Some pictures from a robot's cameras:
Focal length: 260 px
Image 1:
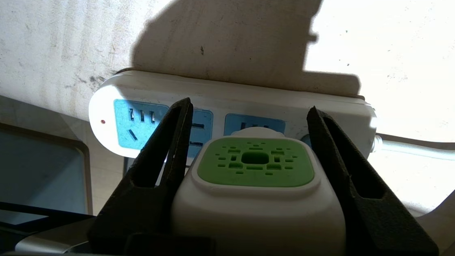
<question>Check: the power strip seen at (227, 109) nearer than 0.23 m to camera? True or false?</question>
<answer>True</answer>
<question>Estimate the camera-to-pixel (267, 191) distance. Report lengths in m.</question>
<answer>Roughly 0.075 m from the viewpoint.</answer>
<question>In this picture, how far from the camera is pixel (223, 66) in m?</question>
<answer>Looks like 0.184 m.</answer>
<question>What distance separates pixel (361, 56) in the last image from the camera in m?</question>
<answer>0.170 m or so.</answer>
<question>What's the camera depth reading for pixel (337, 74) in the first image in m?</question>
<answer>Close to 0.178 m.</answer>
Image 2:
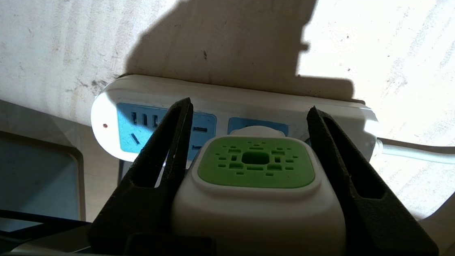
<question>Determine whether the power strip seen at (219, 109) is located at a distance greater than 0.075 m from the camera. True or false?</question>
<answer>True</answer>
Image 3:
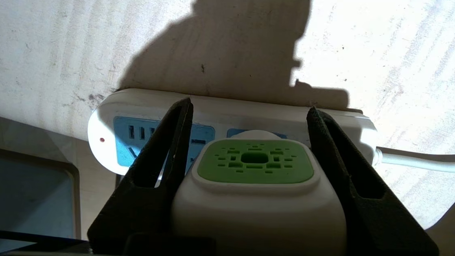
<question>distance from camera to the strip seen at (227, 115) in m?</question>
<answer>The strip seen at (227, 115) sits about 0.163 m away.</answer>
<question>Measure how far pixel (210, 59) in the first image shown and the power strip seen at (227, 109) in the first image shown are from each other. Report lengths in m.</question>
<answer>~0.042 m</answer>
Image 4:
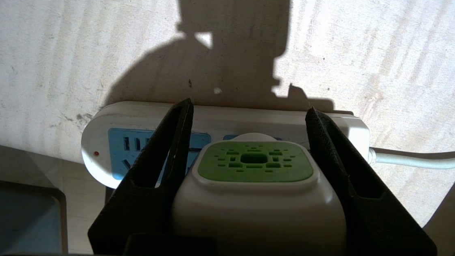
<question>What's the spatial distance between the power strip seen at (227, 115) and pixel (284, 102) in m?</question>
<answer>Close to 0.052 m.</answer>
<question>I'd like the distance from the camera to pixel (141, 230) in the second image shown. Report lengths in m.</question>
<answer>0.066 m from the camera.</answer>
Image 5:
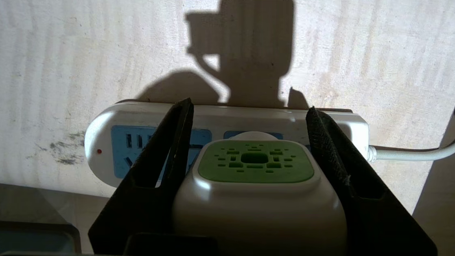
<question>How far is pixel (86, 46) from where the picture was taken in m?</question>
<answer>It's roughly 0.189 m from the lens.</answer>
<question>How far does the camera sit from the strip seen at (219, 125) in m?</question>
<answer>That's 0.161 m.</answer>
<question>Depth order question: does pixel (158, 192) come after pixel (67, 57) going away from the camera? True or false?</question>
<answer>False</answer>
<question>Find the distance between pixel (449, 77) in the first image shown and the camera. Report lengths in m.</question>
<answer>Its depth is about 0.170 m.</answer>
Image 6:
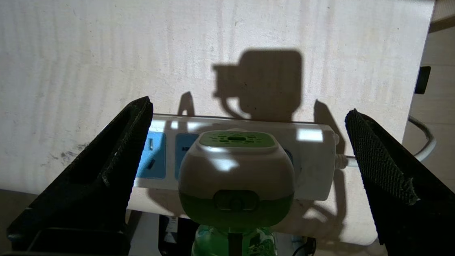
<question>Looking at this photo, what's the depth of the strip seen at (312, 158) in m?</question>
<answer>Estimated at 0.196 m.</answer>
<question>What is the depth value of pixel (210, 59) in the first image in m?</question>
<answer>About 0.183 m.</answer>
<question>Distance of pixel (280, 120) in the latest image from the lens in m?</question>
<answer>Looks like 0.228 m.</answer>
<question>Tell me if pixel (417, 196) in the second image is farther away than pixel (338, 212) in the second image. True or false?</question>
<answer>True</answer>
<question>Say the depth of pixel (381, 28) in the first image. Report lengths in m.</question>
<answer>I'd say 0.161 m.</answer>
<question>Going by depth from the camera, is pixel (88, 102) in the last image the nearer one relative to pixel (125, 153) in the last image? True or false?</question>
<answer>False</answer>
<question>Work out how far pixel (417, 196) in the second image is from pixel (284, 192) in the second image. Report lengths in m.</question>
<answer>It's about 0.207 m.</answer>
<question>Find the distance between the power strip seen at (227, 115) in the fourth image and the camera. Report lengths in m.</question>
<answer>The camera is 0.162 m from the power strip seen at (227, 115) in the fourth image.</answer>
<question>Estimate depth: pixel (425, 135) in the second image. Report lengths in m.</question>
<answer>About 0.194 m from the camera.</answer>
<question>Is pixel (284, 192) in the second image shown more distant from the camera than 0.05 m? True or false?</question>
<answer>True</answer>
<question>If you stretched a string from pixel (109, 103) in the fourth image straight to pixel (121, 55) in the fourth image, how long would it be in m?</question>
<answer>Approximately 0.037 m.</answer>
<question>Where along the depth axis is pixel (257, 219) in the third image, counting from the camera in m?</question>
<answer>That's 0.071 m.</answer>
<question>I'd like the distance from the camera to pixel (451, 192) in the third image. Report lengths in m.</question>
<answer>Roughly 0.212 m from the viewpoint.</answer>
